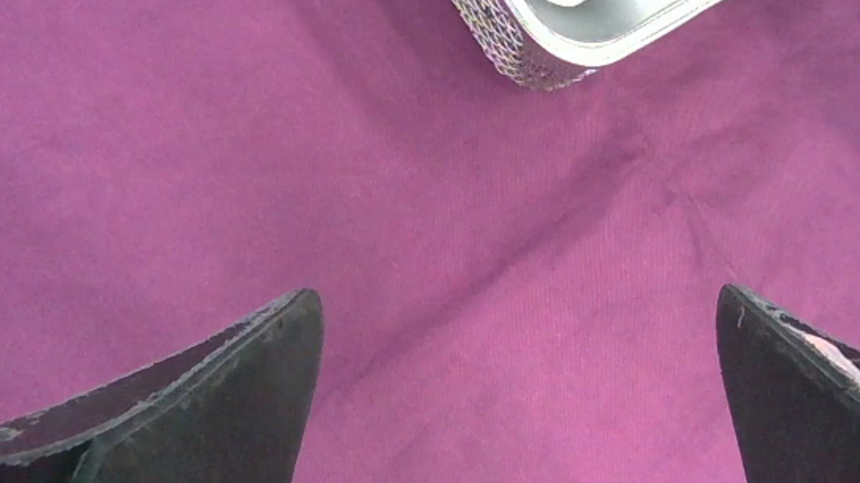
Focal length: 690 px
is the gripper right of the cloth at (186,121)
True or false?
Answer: True
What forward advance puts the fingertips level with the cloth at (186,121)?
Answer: Still 12cm.
